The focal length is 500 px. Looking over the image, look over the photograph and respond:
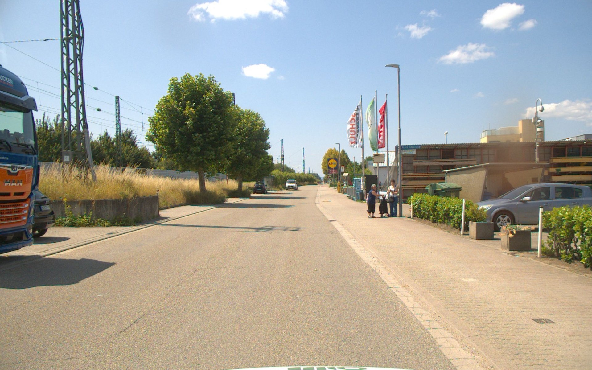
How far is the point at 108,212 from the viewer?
17.6 m

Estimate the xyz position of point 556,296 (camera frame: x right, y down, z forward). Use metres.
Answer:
(3.43, 1.46, 6.68)

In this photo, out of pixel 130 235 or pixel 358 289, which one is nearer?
pixel 358 289

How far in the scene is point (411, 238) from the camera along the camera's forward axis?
13.7 meters

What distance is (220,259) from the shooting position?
33.7 ft

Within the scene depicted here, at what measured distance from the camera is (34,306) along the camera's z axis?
622 cm

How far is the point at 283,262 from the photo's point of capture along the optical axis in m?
9.72

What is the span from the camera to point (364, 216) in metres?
22.9

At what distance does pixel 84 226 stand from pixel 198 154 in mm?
18653

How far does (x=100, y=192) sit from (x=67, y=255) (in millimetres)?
7559

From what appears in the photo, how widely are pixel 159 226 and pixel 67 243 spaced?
18.2 ft

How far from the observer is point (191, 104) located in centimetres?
3578

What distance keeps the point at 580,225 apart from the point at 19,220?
10383mm

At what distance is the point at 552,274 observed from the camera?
320 inches

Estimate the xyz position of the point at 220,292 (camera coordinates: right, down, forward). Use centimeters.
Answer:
(-114, 150, 708)

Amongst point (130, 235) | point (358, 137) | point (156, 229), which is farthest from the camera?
point (358, 137)

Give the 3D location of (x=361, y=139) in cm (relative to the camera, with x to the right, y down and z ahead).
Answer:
(490, -326, 4005)

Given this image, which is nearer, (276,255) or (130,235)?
(276,255)

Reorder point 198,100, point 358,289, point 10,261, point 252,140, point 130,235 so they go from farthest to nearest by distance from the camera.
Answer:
point 252,140
point 198,100
point 130,235
point 10,261
point 358,289

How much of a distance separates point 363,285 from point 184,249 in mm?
5536

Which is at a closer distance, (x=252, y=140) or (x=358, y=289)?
(x=358, y=289)

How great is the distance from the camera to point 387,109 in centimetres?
3976

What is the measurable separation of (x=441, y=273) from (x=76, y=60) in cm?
1738
